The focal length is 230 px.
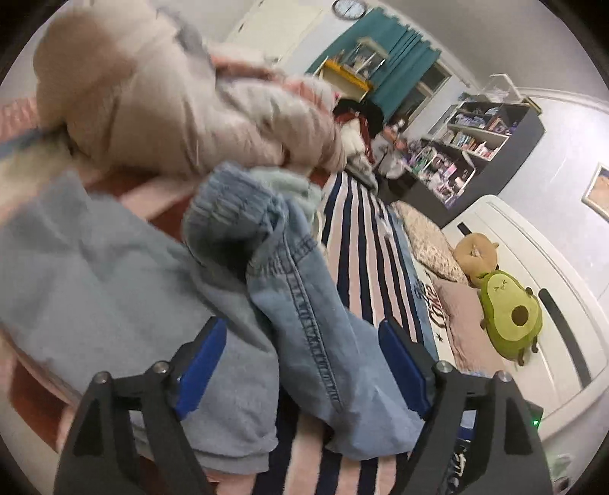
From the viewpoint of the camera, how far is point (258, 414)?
143 millimetres

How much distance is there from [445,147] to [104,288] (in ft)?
8.722

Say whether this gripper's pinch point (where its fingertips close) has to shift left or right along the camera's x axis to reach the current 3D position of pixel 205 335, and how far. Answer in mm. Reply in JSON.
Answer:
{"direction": "left", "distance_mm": 42}

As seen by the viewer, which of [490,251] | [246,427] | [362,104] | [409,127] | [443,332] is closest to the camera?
[246,427]

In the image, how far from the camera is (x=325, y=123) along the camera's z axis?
0.673 metres

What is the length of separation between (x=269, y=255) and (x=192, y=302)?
80 millimetres

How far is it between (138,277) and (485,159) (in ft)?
6.506

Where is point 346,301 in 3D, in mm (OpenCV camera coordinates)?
(88, 87, 447)

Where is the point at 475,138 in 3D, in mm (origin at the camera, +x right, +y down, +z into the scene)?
(1595, -1086, 1495)

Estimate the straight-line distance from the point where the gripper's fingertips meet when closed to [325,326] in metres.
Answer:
0.047

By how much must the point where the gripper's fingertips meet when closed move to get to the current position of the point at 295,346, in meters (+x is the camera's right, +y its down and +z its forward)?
(-0.005, 0.036, 0.044)

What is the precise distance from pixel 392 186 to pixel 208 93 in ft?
5.709

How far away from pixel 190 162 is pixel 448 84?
3.392 meters

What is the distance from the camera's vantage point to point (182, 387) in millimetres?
63

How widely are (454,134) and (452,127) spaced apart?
13.8 centimetres

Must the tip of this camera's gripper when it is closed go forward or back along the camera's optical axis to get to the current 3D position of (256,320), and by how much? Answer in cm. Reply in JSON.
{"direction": "forward", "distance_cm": 5.3}

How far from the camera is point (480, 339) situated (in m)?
0.582

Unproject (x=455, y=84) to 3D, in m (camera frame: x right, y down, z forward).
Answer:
(2.021, -2.269, 1.926)

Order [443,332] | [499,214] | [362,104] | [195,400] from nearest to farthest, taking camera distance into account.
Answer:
[195,400] < [443,332] < [499,214] < [362,104]

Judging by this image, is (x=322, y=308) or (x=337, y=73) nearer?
(x=322, y=308)

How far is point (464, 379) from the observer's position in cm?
5.9

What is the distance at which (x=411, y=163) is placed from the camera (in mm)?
2253

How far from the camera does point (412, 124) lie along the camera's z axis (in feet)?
7.964

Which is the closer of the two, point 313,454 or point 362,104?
point 313,454

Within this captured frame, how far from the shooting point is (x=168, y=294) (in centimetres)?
17.2

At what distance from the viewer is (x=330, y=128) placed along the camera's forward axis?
2.329 feet

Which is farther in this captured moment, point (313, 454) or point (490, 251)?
point (490, 251)
